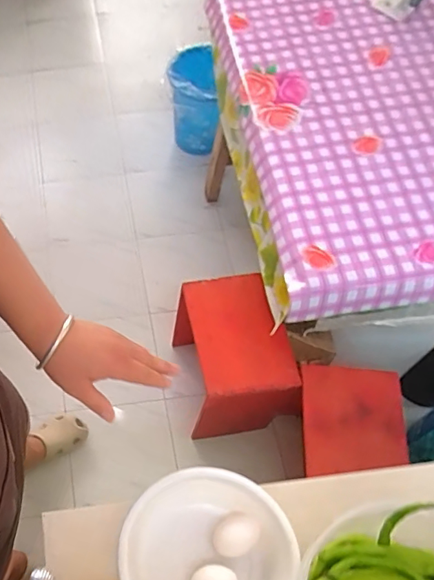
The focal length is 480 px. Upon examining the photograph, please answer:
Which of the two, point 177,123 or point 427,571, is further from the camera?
point 177,123

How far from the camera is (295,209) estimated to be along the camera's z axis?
3.791ft

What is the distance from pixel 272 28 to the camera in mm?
1504

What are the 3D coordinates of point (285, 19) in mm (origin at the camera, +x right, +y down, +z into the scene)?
(138, -640, 1509)

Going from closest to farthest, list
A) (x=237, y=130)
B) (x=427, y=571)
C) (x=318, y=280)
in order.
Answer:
(x=427, y=571), (x=318, y=280), (x=237, y=130)

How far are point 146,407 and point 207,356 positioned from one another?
32.8 centimetres

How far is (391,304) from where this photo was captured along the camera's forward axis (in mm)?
1122

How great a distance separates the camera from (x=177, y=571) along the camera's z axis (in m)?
0.503

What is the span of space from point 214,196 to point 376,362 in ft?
2.732

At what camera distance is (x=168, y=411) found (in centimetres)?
139.5

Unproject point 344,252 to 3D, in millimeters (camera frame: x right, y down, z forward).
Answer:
(241, -54, 1100)

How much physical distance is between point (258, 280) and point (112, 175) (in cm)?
85.8

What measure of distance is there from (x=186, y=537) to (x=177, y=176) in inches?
61.39

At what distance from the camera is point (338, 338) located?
1.274m

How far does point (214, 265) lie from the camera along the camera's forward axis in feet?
5.519

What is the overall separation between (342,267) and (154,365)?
638 mm

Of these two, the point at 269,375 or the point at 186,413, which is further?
the point at 186,413

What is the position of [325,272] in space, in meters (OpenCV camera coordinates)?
(0.202, -0.016, 1.072)

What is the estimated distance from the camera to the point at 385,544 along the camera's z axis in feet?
1.701

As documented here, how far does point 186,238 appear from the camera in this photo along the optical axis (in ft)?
5.833

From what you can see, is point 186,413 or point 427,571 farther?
point 186,413

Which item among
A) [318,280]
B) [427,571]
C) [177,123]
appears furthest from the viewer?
[177,123]

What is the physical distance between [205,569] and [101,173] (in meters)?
1.622
